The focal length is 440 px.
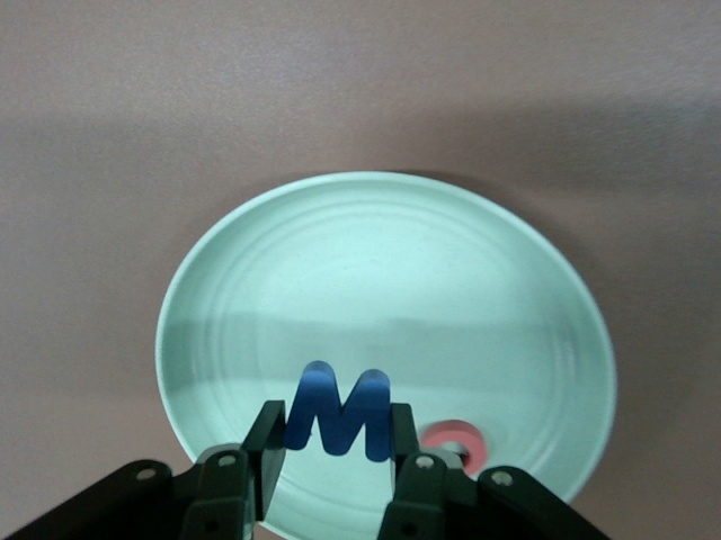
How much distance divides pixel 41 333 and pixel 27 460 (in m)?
0.098

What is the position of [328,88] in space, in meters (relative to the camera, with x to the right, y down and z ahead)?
(-0.014, -0.075, 0.175)

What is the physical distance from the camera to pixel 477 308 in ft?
0.634

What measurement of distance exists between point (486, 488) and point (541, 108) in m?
0.137

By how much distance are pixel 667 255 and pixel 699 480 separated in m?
0.122

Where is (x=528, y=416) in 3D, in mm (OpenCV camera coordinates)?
(78, 67, 206)

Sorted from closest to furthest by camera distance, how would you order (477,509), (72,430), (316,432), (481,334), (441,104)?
1. (477,509)
2. (441,104)
3. (481,334)
4. (316,432)
5. (72,430)

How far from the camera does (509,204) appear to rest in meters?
0.181

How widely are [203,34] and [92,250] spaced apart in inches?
4.61

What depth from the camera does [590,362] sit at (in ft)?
0.571

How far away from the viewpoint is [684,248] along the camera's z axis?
0.584ft

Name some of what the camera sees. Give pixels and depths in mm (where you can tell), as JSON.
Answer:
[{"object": "pale green plate", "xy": [384, 224], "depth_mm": 185}, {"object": "blue letter", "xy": [338, 410], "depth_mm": 147}, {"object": "red letter", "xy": [455, 446]}]

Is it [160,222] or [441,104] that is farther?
[160,222]

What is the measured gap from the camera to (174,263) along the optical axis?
21.1cm

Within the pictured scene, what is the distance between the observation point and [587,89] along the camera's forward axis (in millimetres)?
163

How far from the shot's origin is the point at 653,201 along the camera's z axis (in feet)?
0.569

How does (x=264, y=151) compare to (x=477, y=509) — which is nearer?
(x=477, y=509)

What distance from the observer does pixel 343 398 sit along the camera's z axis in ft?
0.707
